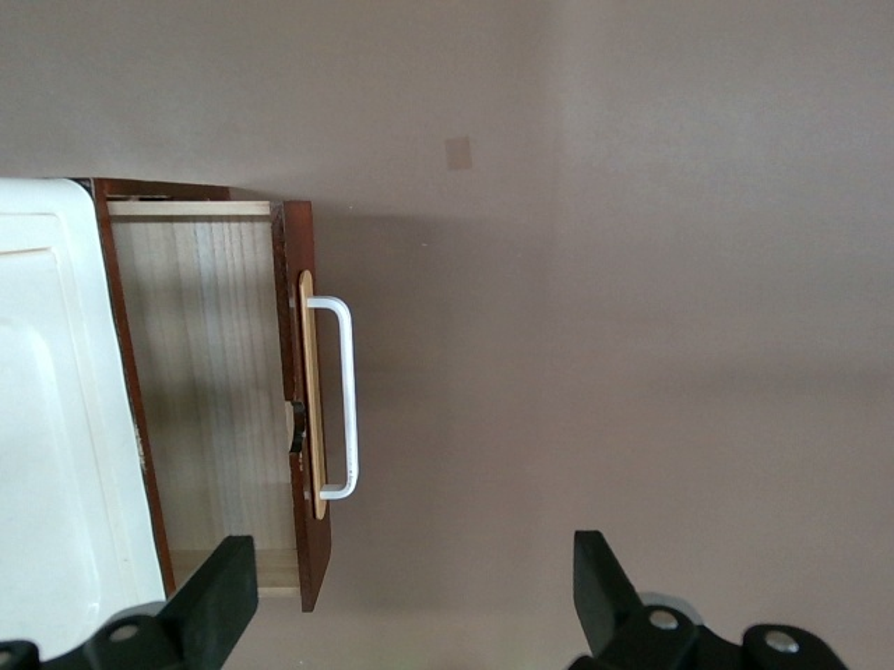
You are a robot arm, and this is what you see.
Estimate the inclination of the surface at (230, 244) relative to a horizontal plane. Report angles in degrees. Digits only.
2
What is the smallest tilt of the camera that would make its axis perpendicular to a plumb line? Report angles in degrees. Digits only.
76
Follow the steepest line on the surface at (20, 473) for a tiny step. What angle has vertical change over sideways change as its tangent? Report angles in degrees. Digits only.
88
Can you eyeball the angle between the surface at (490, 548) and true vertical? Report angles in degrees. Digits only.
90
